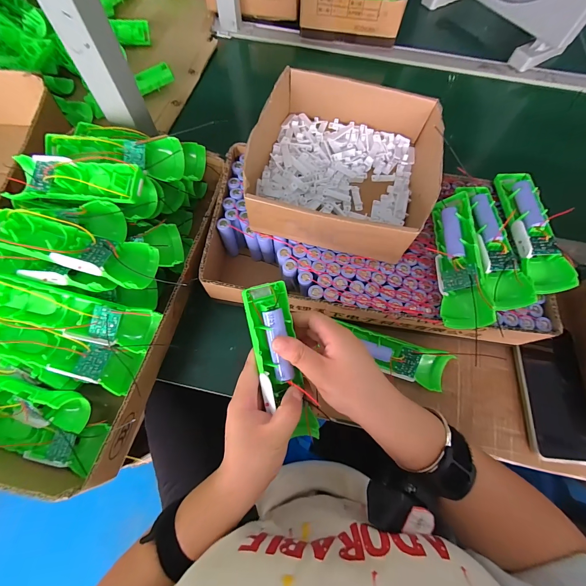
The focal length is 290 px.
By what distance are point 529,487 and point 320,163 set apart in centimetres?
40.9

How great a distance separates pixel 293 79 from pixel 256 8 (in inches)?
17.37

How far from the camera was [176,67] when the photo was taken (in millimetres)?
610

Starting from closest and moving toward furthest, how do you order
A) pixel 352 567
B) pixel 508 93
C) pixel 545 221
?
pixel 352 567, pixel 545 221, pixel 508 93

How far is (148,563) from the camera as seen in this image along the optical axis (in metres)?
0.24

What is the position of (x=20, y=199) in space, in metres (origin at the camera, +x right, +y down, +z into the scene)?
(-0.311, -0.108, 0.336)

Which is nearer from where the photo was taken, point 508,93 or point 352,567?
point 352,567

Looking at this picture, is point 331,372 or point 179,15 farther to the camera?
point 179,15

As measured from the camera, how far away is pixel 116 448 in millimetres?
310

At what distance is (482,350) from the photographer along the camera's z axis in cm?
39.4

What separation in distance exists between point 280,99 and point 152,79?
0.34 meters

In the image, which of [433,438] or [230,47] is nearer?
[433,438]

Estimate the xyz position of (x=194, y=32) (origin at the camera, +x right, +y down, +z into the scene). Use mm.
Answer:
(-221, -584, 659)

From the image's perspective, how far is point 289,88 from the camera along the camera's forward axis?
0.38m

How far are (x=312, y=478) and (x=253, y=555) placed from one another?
0.18 meters

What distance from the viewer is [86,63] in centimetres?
32.7

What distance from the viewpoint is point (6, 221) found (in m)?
0.29

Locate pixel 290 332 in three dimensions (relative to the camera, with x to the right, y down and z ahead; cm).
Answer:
(-0.3, 3.8, 27.9)

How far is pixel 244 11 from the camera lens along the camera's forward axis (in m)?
0.65

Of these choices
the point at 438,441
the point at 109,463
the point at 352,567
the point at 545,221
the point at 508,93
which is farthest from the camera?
the point at 508,93

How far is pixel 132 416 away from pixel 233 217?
261 mm

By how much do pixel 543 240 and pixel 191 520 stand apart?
1.522 feet

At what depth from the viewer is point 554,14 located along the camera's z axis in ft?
1.87
